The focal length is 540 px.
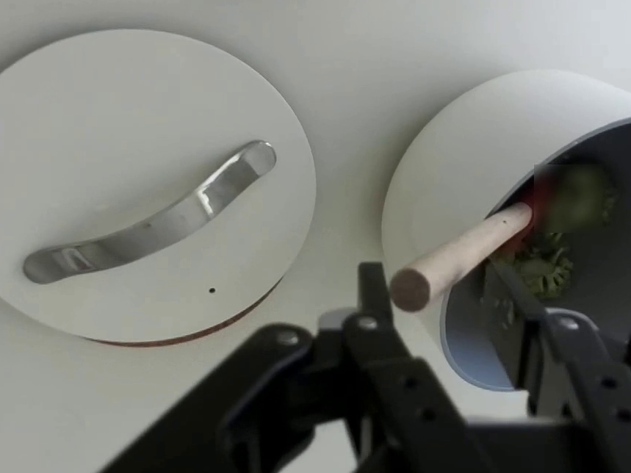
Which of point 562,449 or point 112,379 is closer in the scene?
point 562,449

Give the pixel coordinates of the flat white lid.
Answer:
[131,184]

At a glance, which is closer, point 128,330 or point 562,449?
point 562,449

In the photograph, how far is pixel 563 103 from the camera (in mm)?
293

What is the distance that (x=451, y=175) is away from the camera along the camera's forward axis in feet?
1.00

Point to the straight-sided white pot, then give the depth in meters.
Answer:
[494,150], 0.288 meters

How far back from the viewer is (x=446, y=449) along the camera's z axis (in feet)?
0.25

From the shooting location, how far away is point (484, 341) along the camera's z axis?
40.5 cm

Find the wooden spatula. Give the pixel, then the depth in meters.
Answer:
(466,251), 0.183 meters

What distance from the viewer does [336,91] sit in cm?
33.7

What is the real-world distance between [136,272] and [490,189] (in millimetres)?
221

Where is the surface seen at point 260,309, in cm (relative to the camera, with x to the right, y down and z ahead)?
(-4.2, 5.6, 41.4)

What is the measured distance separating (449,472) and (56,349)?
0.37 metres

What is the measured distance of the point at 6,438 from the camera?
0.41 m

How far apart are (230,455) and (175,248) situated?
0.886ft

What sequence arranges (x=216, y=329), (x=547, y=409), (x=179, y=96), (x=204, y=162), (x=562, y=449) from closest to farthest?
(x=562, y=449) → (x=547, y=409) → (x=179, y=96) → (x=204, y=162) → (x=216, y=329)

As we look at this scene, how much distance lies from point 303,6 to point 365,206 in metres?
0.15

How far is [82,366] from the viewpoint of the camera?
15.48 inches

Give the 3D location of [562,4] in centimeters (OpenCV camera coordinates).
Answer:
(16.5, -15.5, 35.5)

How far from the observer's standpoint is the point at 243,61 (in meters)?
0.31
